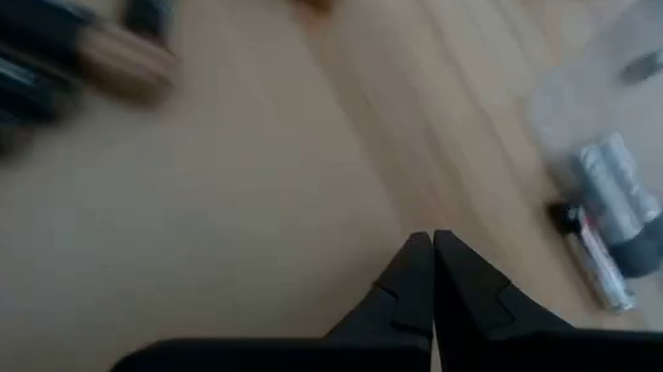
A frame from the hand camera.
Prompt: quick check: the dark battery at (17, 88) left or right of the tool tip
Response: For the dark battery at (17, 88), it's left.

